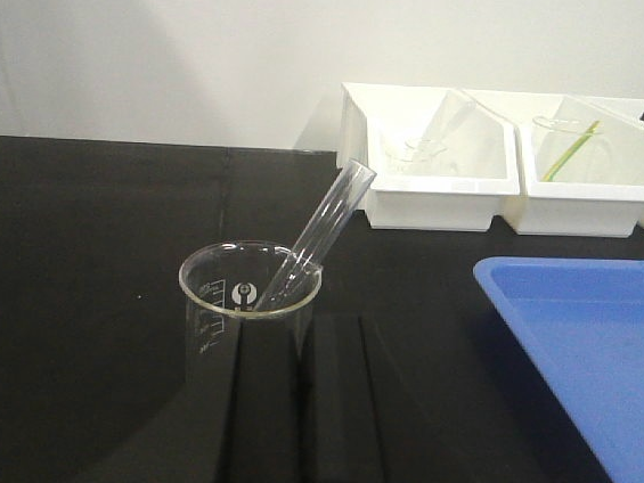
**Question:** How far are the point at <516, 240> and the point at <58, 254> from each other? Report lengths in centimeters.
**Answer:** About 45.3 cm

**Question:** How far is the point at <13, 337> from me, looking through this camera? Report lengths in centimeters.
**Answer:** About 39.4 cm

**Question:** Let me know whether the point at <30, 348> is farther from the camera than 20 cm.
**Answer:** Yep

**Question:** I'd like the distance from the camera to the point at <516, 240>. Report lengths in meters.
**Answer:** About 0.609 m

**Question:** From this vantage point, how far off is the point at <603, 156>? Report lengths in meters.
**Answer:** About 0.670 m

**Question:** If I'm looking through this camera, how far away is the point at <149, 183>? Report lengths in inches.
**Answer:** About 26.1 in

